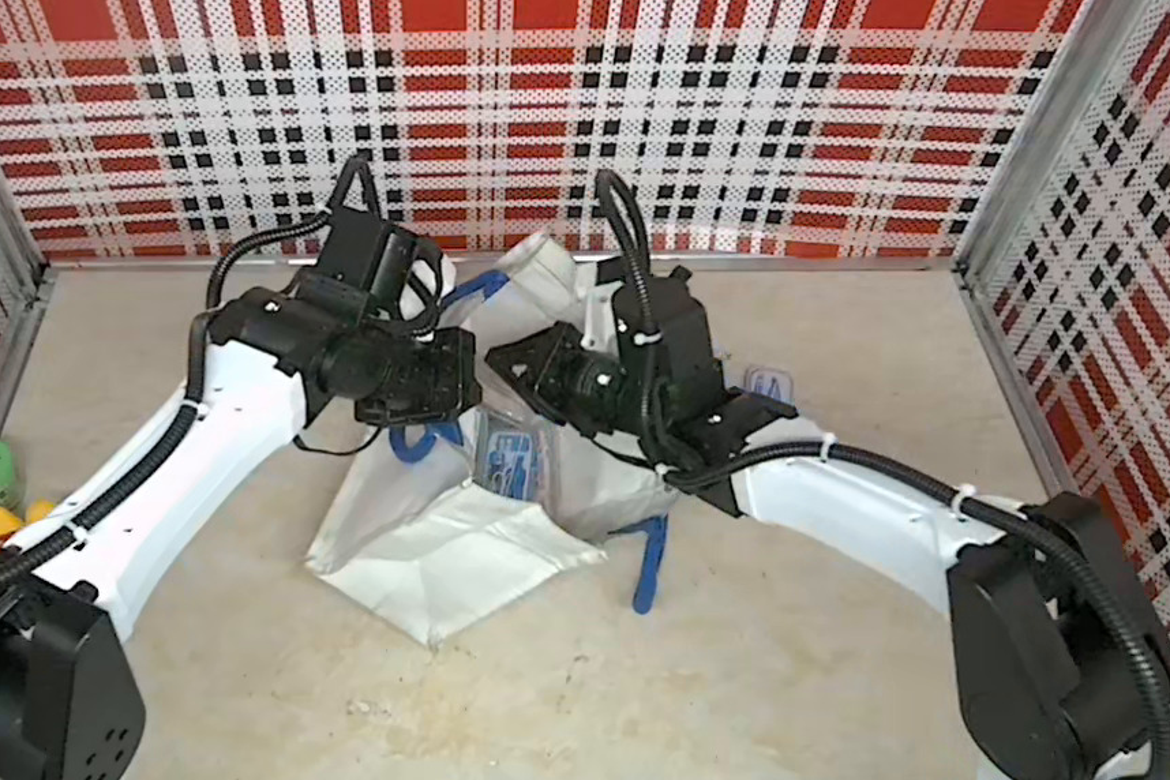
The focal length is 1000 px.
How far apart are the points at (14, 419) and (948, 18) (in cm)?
107.5
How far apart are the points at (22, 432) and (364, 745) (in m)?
0.524
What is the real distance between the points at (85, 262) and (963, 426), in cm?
105.3
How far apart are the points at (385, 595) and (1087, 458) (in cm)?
76.1
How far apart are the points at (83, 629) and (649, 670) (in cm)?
59.4
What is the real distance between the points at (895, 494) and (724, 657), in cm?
40.9
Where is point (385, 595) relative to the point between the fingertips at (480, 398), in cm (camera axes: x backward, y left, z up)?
-5.6, 8.5, -17.9
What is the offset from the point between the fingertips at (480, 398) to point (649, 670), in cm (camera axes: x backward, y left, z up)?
-6.6, -15.5, -24.9
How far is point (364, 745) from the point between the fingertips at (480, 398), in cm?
31.9
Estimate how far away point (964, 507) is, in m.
0.527
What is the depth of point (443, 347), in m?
0.750
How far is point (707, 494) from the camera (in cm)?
68.8
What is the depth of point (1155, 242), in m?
0.953
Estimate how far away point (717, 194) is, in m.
1.231
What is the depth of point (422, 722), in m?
0.883
